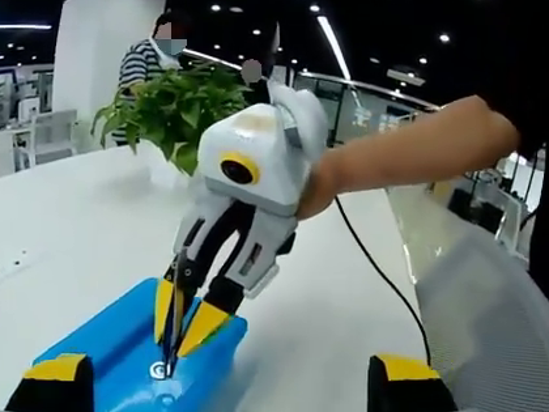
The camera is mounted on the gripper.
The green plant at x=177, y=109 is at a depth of 21.2 inches.
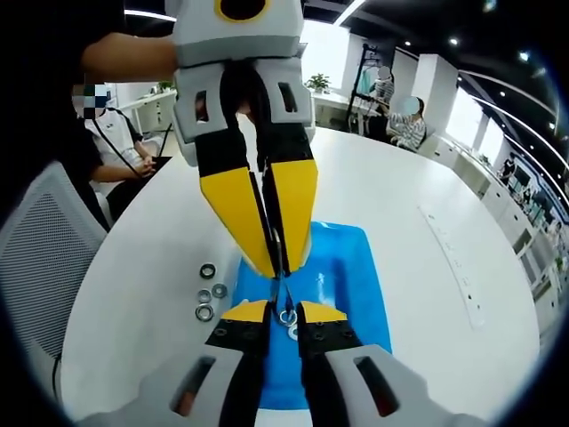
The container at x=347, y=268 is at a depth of 8.0 inches.
